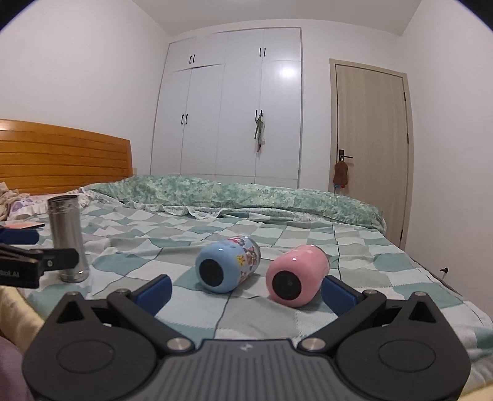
> If the hand sits mid-frame, which side of it, right or left, has less room to spare because of the wooden headboard near (62,157)?
left
> Sorting the image centre and the wooden headboard near (62,157) by x ascending, which comes first, the object or the centre?
the object
